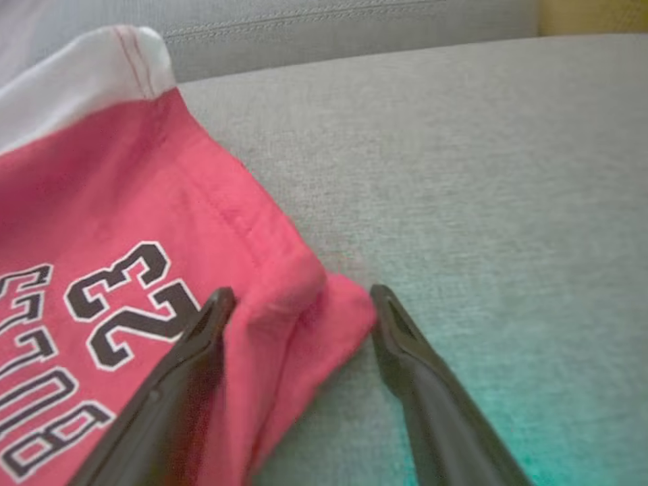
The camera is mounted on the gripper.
1. How far away does the spot at (232, 244) sit from the point where this was shot? (in cm) Roughly is fine. Answer in a sentence.
Measured from the camera, the spot at (232, 244) is 11 centimetres away.
2. Would you say the shorts at (65, 237) sits under 4.3 centimetres away from the camera? Reply YES or NO.
NO.
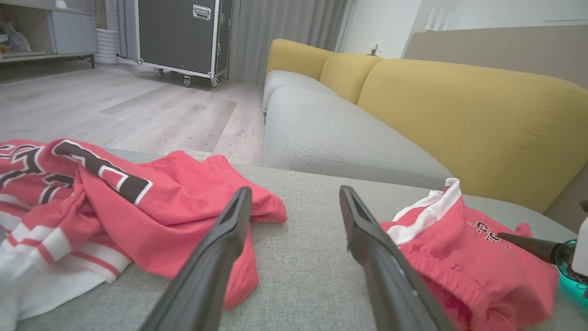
3. How far away does the shorts at (459, 248) sit from the point where this was shot? (in cm) Roughly is fine. Answer in a sentence.
Measured from the camera, the shorts at (459, 248) is 22 centimetres away.
4. Would you say the jersey at (138, 216) sits under 9 centimetres away from the camera? Reply YES or NO.
NO.
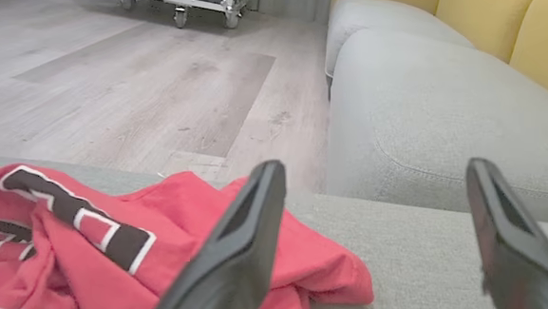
5. How far away does the jersey at (49, 250) sit from the point where this was shot? (in cm) Roughly is fine. Answer in a sentence.
Measured from the camera, the jersey at (49, 250) is 23 centimetres away.
6. Would you say the spot at (48, 9) sits under 100 centimetres away from the camera? Reply YES or NO.
NO.
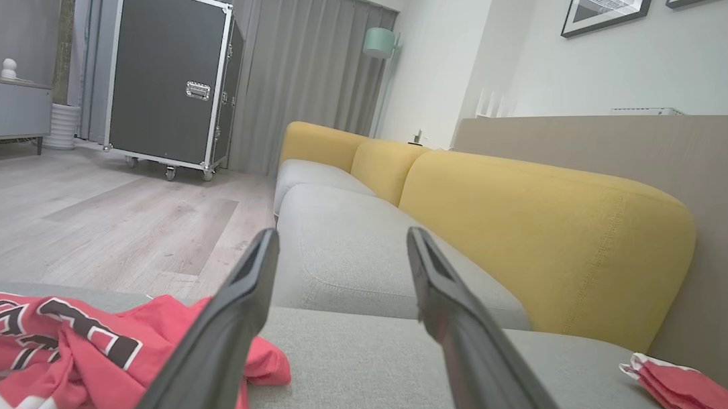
7. How far away does the spot at (246, 216) sit from the point where this was shot? (in cm) Roughly is fine. Answer in a sentence.
Measured from the camera, the spot at (246, 216) is 198 centimetres away.
8. Would you say the yellow back cushion at (549, 224) sits under 200 centimetres away from the camera? Reply YES or NO.
YES.
